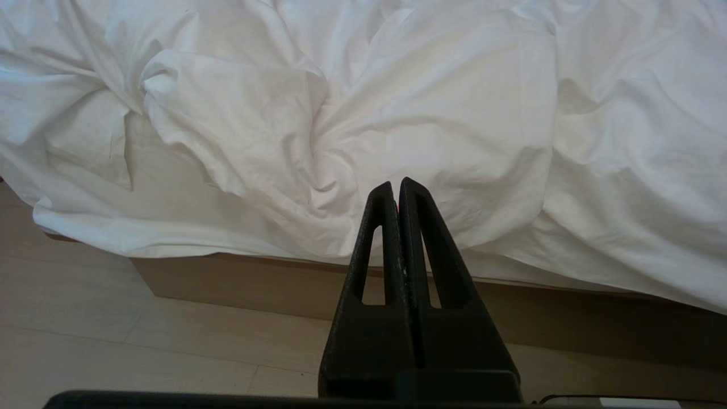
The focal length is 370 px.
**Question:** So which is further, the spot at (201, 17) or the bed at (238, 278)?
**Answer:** the bed at (238, 278)

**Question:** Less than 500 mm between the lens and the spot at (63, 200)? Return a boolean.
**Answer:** false

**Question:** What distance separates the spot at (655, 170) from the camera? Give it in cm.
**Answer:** 37.8 cm

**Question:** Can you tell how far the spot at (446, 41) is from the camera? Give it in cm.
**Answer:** 41.8 cm

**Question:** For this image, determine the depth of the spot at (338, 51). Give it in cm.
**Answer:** 47.8 cm

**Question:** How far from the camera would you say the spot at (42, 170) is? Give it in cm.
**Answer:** 62.6 cm

